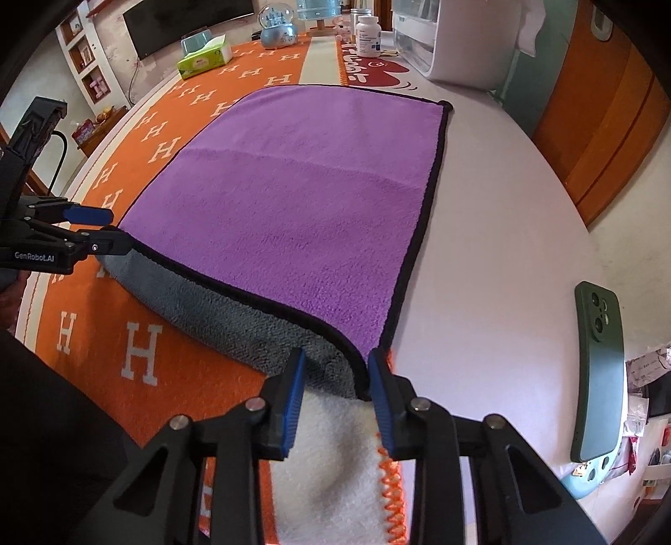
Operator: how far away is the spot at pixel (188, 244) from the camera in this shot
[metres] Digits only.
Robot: 0.177
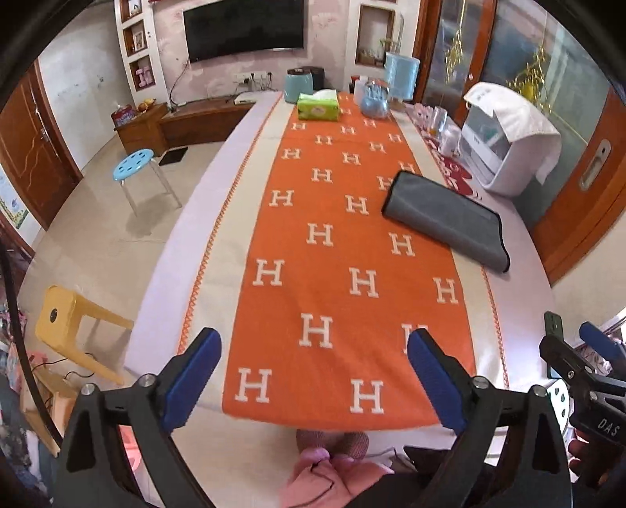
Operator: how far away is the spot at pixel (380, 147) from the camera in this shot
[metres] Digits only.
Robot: 0.600
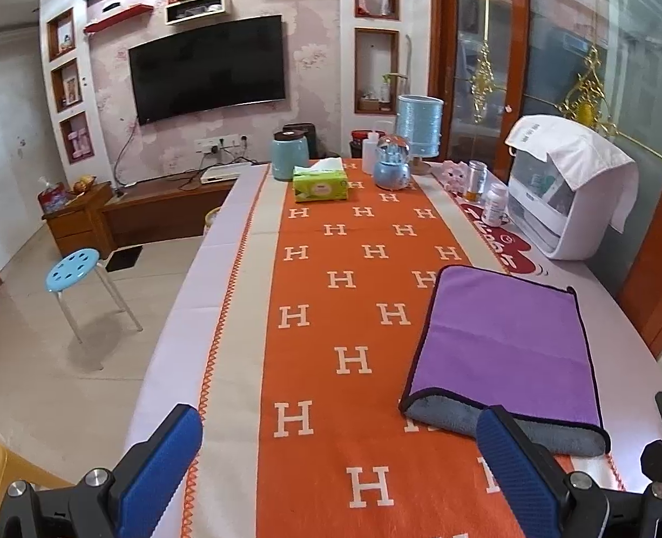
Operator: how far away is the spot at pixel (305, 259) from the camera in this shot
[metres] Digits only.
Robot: 0.618
